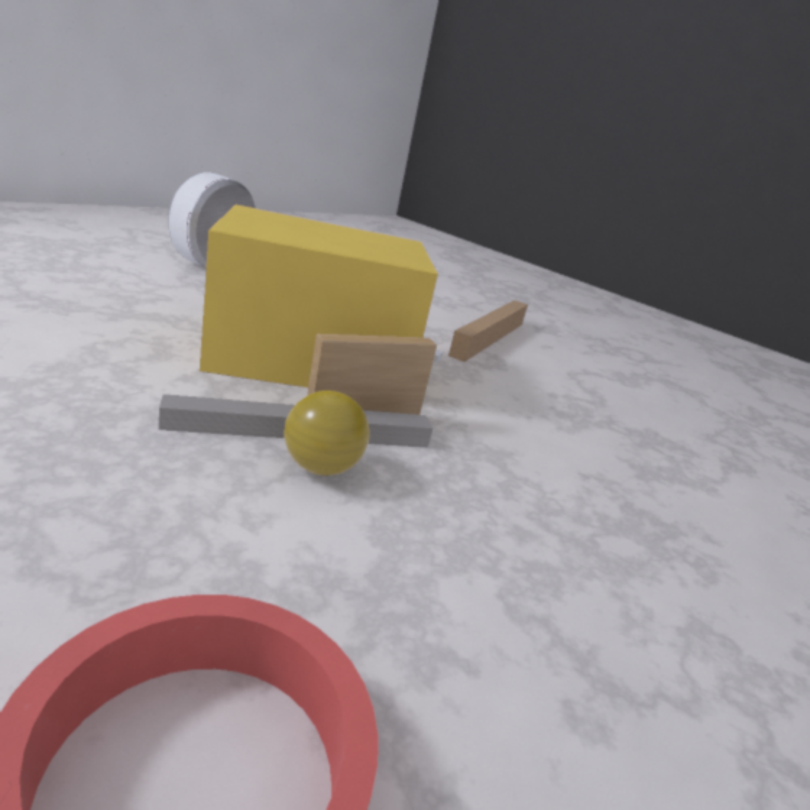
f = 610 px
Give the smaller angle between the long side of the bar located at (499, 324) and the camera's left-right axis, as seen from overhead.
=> 62 deg
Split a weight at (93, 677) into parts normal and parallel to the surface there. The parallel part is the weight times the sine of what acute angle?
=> 90 deg
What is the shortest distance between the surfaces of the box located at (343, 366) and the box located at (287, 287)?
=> 1.5 cm
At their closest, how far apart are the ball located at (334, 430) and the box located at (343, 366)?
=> 2.3 cm
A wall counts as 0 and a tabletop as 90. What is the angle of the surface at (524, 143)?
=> 0 deg
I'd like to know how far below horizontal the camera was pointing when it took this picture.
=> 25 deg
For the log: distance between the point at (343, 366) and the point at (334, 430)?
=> 6.6 cm
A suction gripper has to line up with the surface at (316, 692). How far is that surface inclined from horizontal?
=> 90 deg
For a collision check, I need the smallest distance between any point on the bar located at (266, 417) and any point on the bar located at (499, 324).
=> 14.5 cm
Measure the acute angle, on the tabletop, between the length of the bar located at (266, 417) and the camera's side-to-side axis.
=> 13 deg
